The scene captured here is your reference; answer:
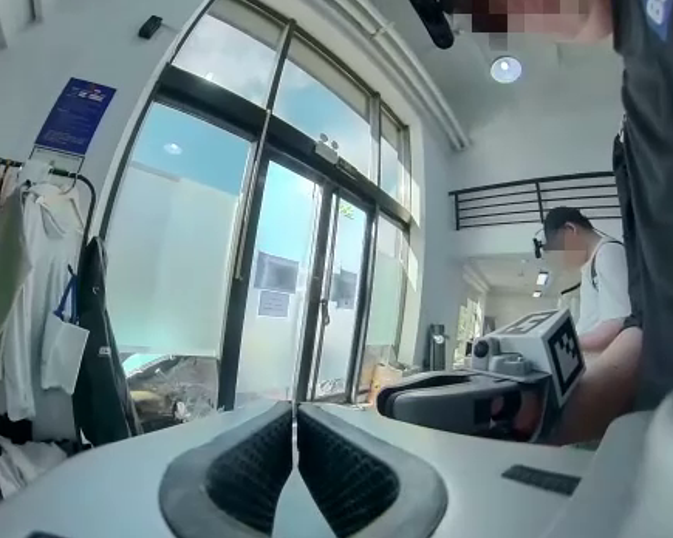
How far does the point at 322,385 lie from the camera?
7.414ft

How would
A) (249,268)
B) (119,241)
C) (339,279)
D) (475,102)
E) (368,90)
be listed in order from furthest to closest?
1. (475,102)
2. (368,90)
3. (339,279)
4. (249,268)
5. (119,241)

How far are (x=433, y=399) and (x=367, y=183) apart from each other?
2885mm

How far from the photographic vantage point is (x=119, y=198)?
1082 millimetres

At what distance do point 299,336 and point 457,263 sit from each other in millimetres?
3472

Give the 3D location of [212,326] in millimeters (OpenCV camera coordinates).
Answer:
(-908, 426, 1534)

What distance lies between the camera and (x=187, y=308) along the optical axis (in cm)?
141.5

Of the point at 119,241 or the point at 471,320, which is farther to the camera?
the point at 471,320

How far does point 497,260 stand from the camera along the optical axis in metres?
3.766

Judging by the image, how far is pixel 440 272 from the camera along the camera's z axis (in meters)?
3.723

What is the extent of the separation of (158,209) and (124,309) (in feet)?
2.344

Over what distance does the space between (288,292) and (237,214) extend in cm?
79.4

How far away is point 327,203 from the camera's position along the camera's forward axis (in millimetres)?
2367

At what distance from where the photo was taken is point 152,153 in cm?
123.5

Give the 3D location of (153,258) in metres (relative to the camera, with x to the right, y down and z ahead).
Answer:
(-1.188, -0.089, 1.255)

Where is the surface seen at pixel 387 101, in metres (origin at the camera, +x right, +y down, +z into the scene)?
(0.898, -2.706, 3.430)

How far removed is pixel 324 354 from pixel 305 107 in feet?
8.551

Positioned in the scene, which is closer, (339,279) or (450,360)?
(339,279)

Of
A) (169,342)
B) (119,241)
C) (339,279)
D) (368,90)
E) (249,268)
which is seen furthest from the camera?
(368,90)

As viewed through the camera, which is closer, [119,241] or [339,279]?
[119,241]

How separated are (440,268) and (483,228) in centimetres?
105.5

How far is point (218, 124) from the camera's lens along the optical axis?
1587 mm

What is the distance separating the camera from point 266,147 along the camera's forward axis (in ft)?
6.123
